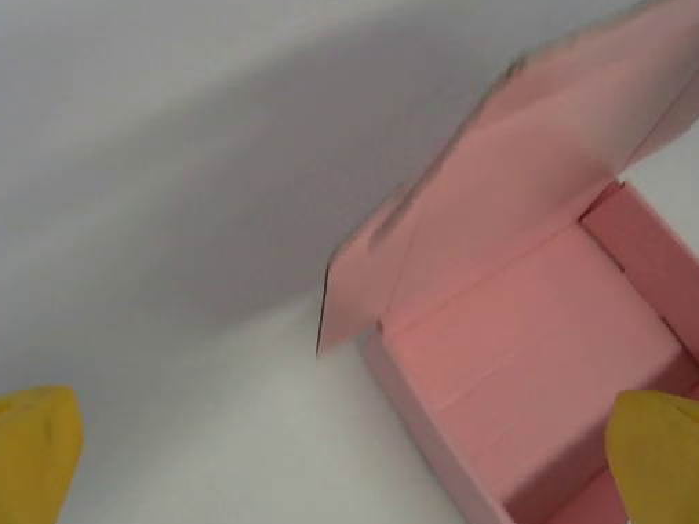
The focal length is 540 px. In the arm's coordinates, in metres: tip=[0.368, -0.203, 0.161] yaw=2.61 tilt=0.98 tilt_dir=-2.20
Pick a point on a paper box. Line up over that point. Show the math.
Paper box: at (523, 290)
Going straight down, the gripper lands at: (290, 472)
Gap right in the picture ≈ 0.112 m
Gap up in the picture ≈ 0.084 m
Picture right, in the arm's axes = (cos(yaw), sin(yaw)) = (cos(2.61), sin(2.61)) = (-0.862, 0.507)
Picture up, in the arm's axes = (-sin(yaw), cos(yaw)) = (-0.507, -0.862)
Move = gap right × picture right + gap up × picture up = 0.112 × (-0.862, 0.507) + 0.084 × (-0.507, -0.862) = (-0.139, -0.016) m
Target = tip + move = (0.368, -0.203) + (-0.139, -0.016) = (0.229, -0.219) m
Distance to move = √((-0.139)² + (-0.016)²) = 0.140 m
Lined up before the move (within 0.02 m)? 0.140 ≥ 0.02, so no
